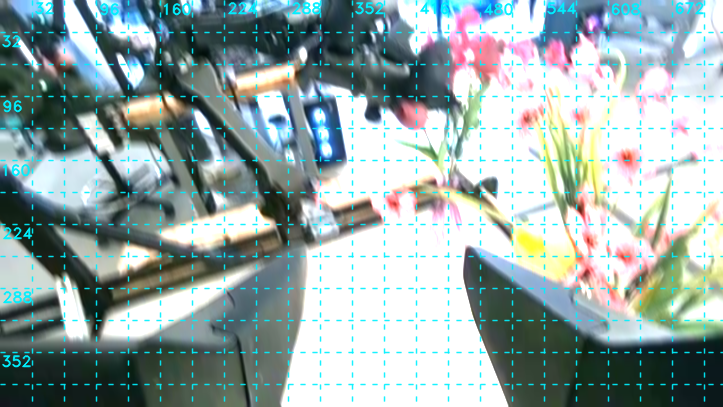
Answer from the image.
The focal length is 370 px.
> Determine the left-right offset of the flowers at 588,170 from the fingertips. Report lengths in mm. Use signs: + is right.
151
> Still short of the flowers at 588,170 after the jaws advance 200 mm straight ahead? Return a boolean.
False
